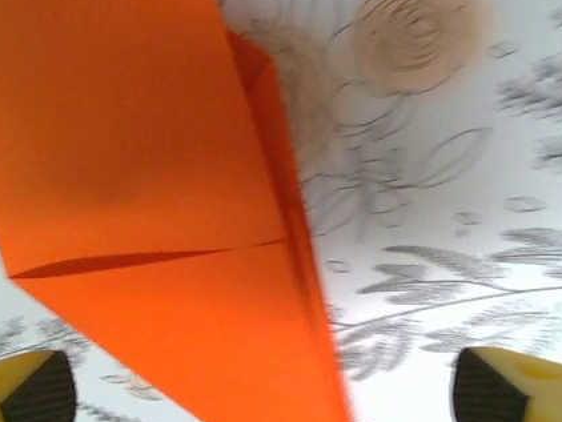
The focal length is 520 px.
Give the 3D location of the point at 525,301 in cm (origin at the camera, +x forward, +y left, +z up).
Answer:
(13.3, -6.0, -2.2)

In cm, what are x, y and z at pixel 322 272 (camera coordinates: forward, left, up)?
(14.1, -1.1, -1.6)

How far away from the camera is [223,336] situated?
14.7 centimetres

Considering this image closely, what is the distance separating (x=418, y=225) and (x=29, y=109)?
4.32 inches

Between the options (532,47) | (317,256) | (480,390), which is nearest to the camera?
(480,390)

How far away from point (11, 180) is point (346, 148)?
0.10 meters

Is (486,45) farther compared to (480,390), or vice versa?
(486,45)

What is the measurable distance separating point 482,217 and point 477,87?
32mm

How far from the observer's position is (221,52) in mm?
120

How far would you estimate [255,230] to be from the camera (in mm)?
132

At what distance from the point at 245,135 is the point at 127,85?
3.4cm

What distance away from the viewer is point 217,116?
12.5cm

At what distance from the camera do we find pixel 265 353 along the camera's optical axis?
146 mm

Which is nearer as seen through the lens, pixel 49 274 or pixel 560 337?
pixel 560 337

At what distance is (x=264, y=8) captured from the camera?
12.7cm

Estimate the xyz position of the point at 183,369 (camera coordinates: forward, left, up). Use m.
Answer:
(0.154, 0.029, -0.047)

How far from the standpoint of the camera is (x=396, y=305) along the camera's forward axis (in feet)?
0.46

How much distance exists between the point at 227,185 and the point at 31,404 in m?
0.07

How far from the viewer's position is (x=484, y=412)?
0.09 meters

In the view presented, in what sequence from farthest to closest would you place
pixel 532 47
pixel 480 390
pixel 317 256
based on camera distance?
pixel 317 256
pixel 532 47
pixel 480 390

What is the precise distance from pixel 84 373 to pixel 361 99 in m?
0.12

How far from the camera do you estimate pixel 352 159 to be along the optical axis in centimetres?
13.2

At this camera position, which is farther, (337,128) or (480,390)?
(337,128)
